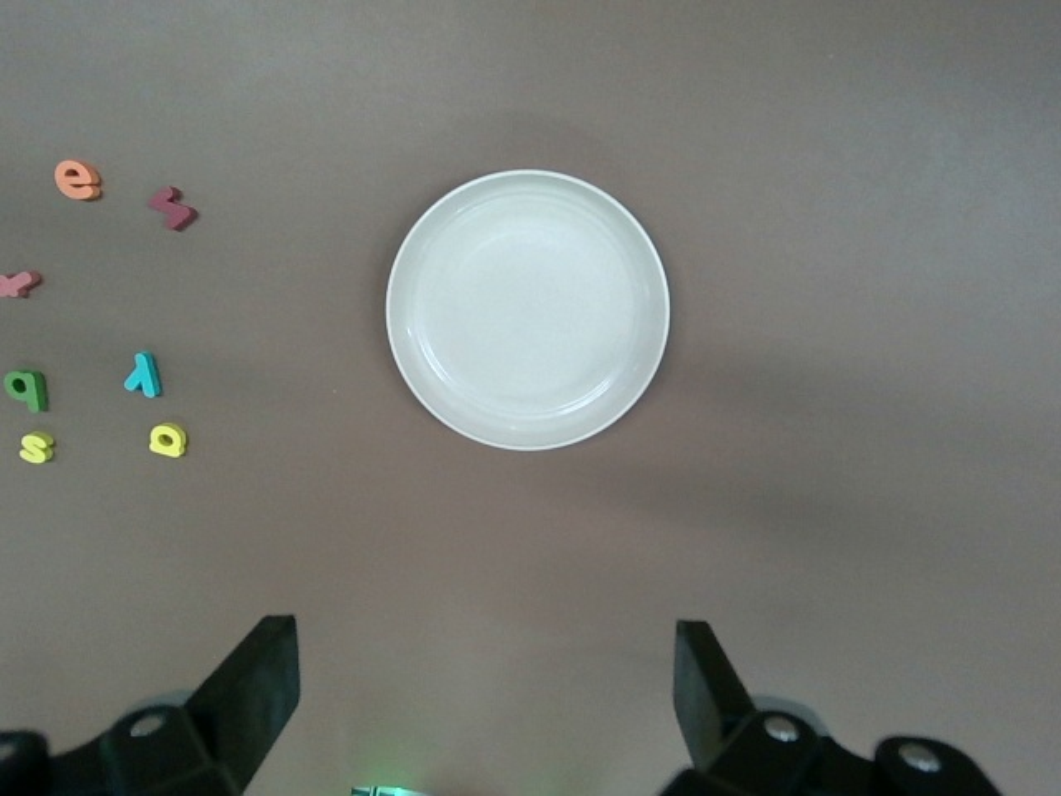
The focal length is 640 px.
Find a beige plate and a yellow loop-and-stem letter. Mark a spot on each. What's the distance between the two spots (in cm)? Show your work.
Beige plate: pixel (528, 309), depth: about 46.8 cm
Yellow loop-and-stem letter: pixel (168, 438), depth: about 51.3 cm
Offset in the image plane: about 30.6 cm
Depth offset = 51.3 - 46.8 = 4.5 cm
Straight-line distance = sqrt(offset in the image plane^2 + depth offset^2) = sqrt(30.6^2 + 4.5^2) = 30.9 cm
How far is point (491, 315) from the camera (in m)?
0.47
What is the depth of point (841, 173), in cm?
44.0
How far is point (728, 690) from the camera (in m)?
0.12
